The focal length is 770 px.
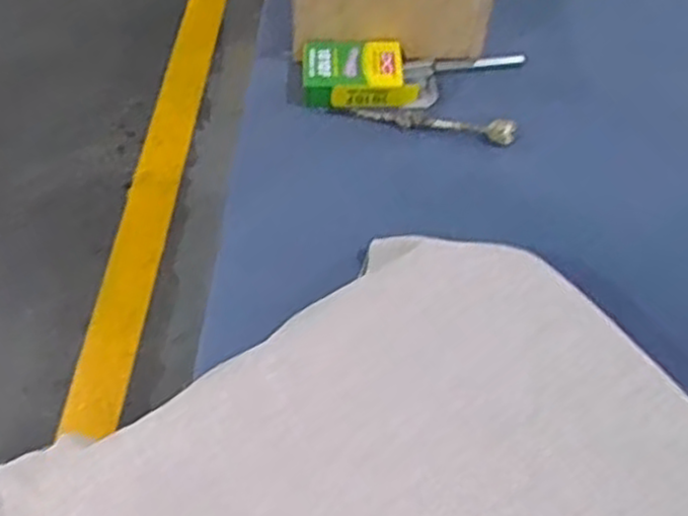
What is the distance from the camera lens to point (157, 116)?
1.89 metres

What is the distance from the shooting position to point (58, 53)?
2023mm

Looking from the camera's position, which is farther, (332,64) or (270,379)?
(332,64)

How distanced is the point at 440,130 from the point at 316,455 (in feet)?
1.40

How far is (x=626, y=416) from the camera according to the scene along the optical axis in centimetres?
61.5

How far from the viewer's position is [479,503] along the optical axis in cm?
57.2

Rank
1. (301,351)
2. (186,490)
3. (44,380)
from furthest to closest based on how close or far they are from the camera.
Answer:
(44,380)
(301,351)
(186,490)

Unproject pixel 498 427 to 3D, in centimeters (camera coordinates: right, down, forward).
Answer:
(11.2, 12.8, 60.0)

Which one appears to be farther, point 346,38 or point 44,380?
point 44,380

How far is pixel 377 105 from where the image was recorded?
2.867 ft

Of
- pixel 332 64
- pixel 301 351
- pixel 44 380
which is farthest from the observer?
pixel 44 380

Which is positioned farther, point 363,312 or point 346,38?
point 346,38

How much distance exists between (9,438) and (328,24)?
1.01 metres

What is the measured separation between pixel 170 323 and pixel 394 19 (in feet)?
3.00

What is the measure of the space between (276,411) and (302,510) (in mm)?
78

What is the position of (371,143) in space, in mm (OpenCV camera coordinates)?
(26, -130, 887)

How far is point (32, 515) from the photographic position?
1.918 feet

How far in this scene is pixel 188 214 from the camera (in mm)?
1748

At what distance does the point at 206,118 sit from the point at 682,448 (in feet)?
4.88

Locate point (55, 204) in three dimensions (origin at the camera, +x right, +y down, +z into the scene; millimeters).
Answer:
(-677, -125, 1717)

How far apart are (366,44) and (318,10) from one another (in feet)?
0.22

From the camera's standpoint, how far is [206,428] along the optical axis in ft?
1.93

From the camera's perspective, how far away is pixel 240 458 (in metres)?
0.57
